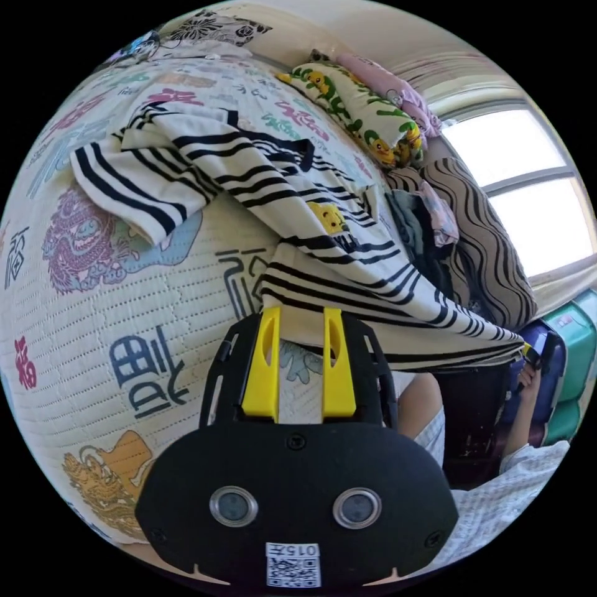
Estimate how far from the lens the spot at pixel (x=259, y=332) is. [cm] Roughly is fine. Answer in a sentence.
Looking through the camera, the spot at pixel (x=259, y=332) is about 10 cm away.
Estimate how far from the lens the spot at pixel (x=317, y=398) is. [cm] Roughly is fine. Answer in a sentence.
Looking through the camera, the spot at pixel (x=317, y=398) is about 17 cm away.
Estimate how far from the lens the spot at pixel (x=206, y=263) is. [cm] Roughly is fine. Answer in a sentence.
Looking through the camera, the spot at pixel (x=206, y=263) is about 13 cm away.
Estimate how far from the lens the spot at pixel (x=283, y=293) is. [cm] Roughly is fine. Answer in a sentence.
Looking through the camera, the spot at pixel (x=283, y=293) is about 16 cm away.
